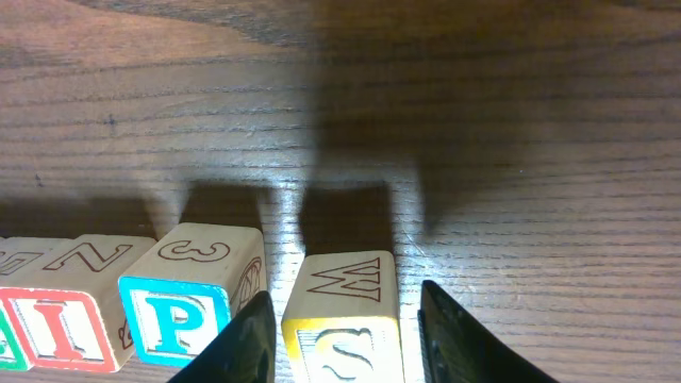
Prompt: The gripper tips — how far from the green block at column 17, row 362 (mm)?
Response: 99 mm

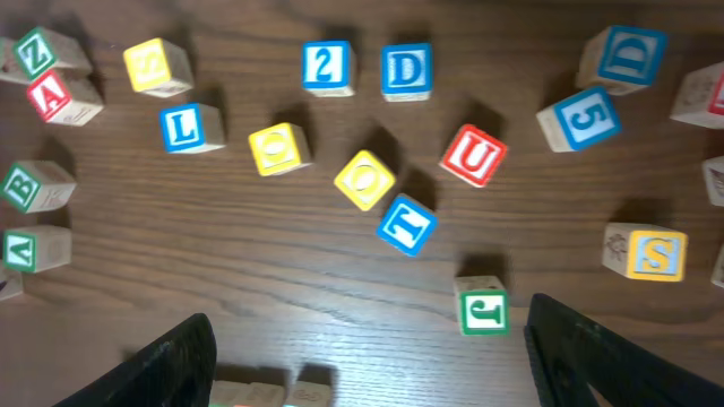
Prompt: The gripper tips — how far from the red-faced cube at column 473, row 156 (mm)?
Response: 164 mm

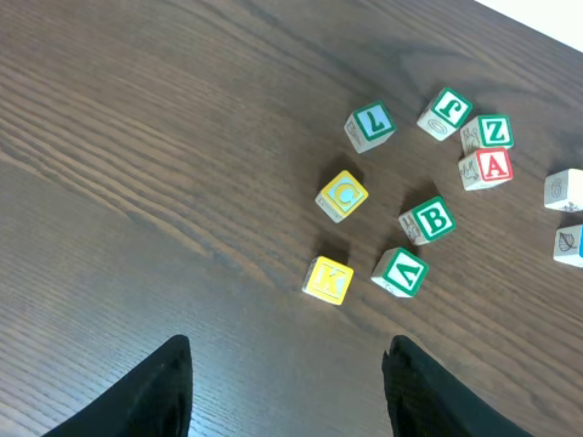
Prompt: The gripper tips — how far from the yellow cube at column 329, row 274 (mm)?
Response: 217 mm

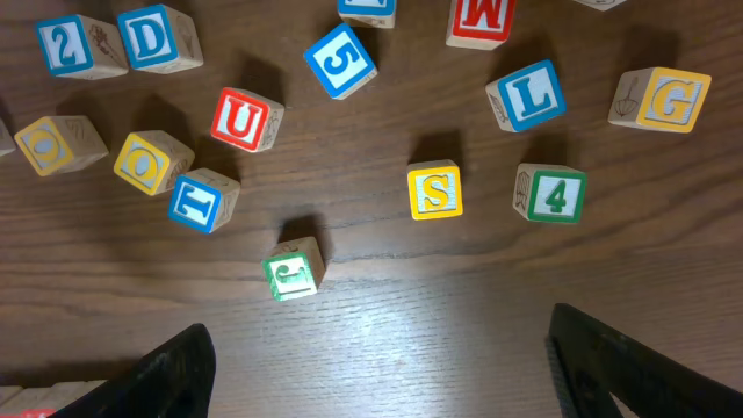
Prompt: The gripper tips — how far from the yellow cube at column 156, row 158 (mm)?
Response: 199 mm

